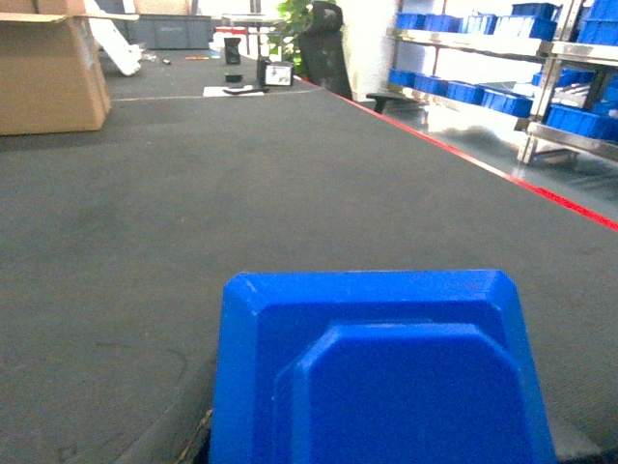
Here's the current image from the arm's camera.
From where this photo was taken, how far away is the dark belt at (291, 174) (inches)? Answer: roughly 30.2 inches
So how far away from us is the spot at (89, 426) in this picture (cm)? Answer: roughly 29.7 centimetres
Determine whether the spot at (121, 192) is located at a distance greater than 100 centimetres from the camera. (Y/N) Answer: N
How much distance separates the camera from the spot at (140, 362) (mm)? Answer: roughly 353 millimetres
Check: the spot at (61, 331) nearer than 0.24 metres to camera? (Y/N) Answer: N
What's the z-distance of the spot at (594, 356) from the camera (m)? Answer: roughly 0.380 metres
